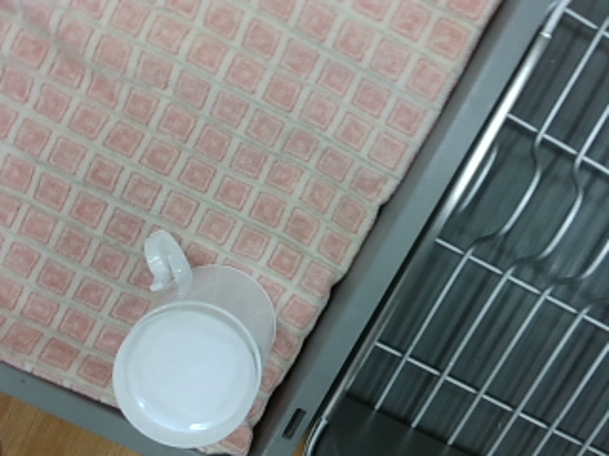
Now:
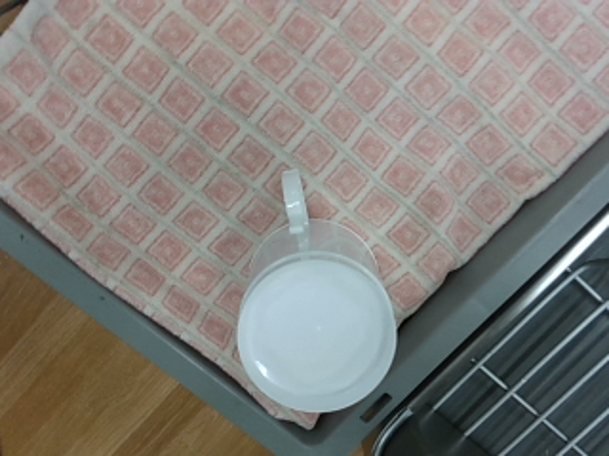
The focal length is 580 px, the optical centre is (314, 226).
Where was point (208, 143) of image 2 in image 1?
[84, 223]
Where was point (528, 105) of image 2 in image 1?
[356, 122]
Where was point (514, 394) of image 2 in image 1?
[447, 377]
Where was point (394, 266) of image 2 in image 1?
[281, 292]
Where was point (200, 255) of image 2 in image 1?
[105, 323]
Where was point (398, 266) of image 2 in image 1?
[284, 291]
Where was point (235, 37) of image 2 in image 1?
[84, 126]
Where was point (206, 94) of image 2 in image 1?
[71, 181]
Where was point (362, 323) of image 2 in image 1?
[226, 357]
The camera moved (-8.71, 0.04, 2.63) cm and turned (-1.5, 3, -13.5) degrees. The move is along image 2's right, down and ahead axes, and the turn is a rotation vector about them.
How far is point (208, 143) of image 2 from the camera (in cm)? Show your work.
Same point in image 1: (84, 223)
Lens distortion: small
With the camera's turn undone = (84, 223) rotated by (1.5, -3, 13.5) degrees = (57, 149)
Disparity in x = 57 - 208 = -151 px
Pixels from centre = 57 - 314 = -257 px
Depth = (focal length * move right - pixels from centre * move ahead) / disparity = (580 * (-8.71) - (-257) * 2.63) / (-151) = (-5051.8 - (-675.91)) / (-151) = -4375.89 / (-151) = 29.0 cm
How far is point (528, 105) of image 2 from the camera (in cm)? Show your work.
Same point in image 1: (356, 122)
Lens distortion: small
With the camera's turn undone = (356, 122) rotated by (1.5, -3, 13.5) degrees = (351, 116)
Disparity in x = 351 - 528 = -177 px
Pixels from centre = 351 - 314 = 37 px
Depth = (focal length * move right - pixels from centre * move ahead) / disparity = (580 * (-8.71) - 37 * 2.63) / (-177) = (-5051.8 - 97.31) / (-177) = -5149.11 / (-177) = 29.1 cm
